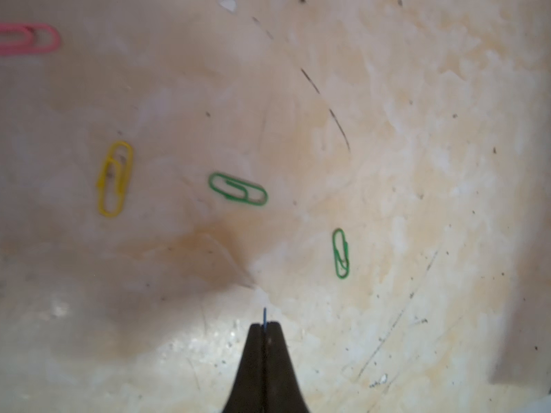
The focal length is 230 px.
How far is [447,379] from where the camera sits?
0.192 metres

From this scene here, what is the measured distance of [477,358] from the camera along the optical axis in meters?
0.205

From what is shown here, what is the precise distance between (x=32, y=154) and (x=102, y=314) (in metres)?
0.063

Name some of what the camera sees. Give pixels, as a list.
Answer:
- blue paperclip [264,317]

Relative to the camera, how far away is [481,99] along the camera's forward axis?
17.2cm

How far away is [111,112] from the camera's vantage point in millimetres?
87

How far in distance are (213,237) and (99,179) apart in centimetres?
5.1

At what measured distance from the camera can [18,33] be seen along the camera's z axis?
2.91 inches

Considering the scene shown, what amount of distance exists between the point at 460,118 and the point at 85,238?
0.226m

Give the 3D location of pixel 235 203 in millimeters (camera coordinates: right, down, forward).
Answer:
(-19, -1, 110)

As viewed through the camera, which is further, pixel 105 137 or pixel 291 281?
pixel 291 281

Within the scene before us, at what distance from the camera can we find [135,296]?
3.82 inches

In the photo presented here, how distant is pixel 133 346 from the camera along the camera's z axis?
0.324 feet

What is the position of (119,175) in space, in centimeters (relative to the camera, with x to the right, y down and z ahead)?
(-6.3, -1.2, 9.0)

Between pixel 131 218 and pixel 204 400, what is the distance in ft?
0.302

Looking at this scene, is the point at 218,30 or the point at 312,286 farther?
the point at 312,286

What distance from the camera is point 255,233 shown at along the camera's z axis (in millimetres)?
115
